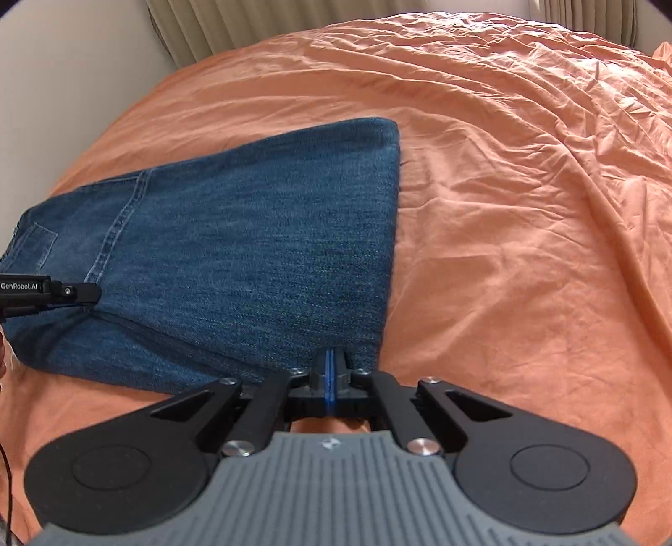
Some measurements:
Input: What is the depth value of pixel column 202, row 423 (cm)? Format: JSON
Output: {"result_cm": 6}
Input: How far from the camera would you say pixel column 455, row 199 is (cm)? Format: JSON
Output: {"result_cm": 20}
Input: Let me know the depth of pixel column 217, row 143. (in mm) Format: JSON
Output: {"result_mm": 335}
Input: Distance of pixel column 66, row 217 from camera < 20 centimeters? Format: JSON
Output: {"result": false}
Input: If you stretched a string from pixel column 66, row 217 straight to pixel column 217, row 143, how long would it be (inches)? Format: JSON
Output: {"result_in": 11}
